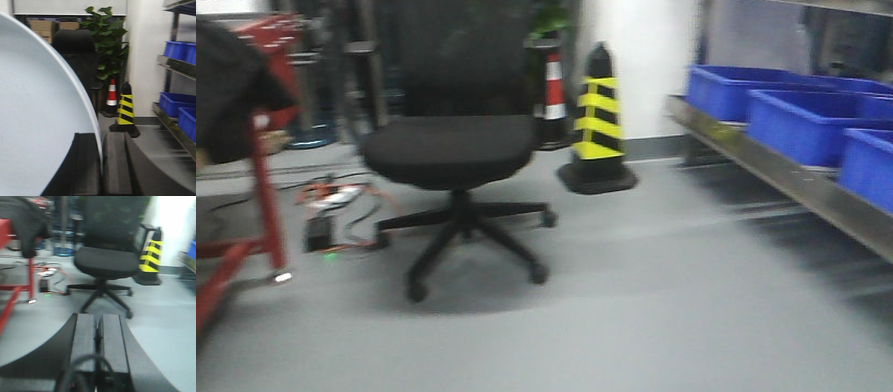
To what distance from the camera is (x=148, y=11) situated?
85.38 inches

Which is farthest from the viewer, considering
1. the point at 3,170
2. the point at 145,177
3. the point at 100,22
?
the point at 100,22

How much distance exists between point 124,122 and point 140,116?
1.060 ft

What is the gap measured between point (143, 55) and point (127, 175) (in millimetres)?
2335

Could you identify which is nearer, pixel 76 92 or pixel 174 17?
pixel 76 92

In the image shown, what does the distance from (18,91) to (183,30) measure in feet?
7.67

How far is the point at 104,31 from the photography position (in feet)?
7.92

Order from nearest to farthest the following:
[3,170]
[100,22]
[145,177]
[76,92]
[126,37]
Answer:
[145,177], [76,92], [3,170], [100,22], [126,37]

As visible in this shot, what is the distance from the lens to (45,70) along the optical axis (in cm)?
13.1

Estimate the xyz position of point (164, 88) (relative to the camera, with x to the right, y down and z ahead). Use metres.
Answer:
(0.758, -0.110, 2.285)

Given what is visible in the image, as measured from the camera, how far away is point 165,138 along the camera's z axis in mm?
2262

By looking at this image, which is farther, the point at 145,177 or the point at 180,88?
the point at 180,88

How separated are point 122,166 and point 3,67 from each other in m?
0.11

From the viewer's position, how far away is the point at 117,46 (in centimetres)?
261.5

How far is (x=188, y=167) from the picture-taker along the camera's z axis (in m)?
1.79

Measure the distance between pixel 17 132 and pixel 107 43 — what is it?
239.7 cm

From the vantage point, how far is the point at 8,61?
138 millimetres

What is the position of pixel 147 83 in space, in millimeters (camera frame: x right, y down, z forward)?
(583, -167, 2378)

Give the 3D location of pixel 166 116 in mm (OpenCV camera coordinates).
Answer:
(677, 181, 2017)

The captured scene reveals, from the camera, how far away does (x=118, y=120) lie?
90.52 inches

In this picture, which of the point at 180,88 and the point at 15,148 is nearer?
the point at 15,148

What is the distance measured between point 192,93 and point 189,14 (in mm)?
867

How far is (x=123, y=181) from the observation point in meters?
0.08
